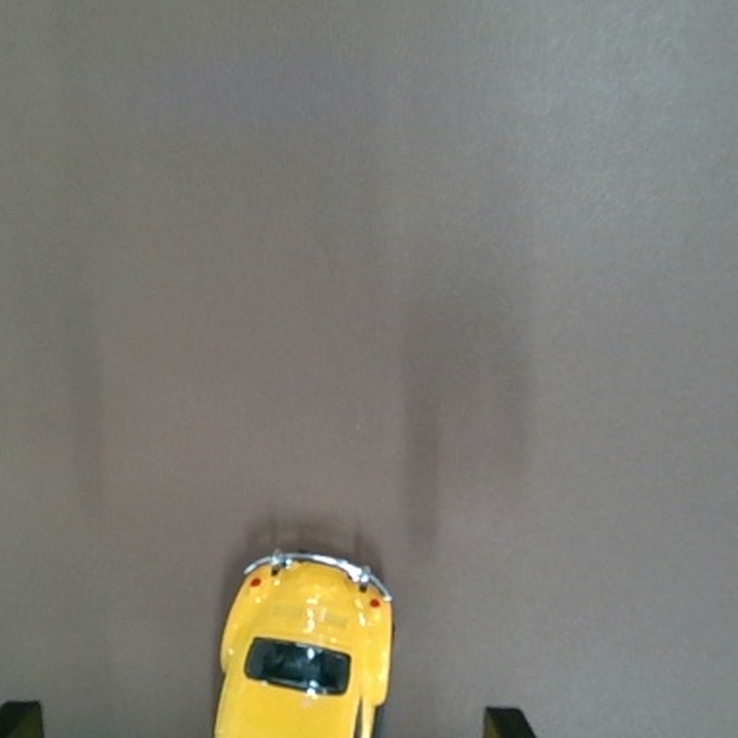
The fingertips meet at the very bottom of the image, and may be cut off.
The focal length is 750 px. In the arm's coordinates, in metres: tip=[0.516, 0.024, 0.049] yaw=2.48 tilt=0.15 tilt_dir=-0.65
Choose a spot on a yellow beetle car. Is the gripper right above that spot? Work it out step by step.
Yellow beetle car: at (308, 630)
Where the gripper would land: (282, 694)
Offset right in the picture ~ 0.005 m
Offset up in the picture ~ 0.013 m
Picture right, in the arm's axes = (cos(yaw), sin(yaw)) = (cos(2.48), sin(2.48)) = (-0.789, 0.614)
Picture up, in the arm's axes = (-sin(yaw), cos(yaw)) = (-0.614, -0.789)
Move = offset right * picture right + offset up * picture up = 0.005 * (-0.789, 0.614) + 0.013 * (-0.614, -0.789) = (-0.012, -0.007) m
Goal = tip + move = (0.516, 0.024) + (-0.012, -0.007) = (0.504, 0.017) m
Length of the move = sqrt((-0.012)**2 + (-0.007)**2) = 0.014 m
Lined up (within 0.02 m)? 0.014 < 0.02, so yes
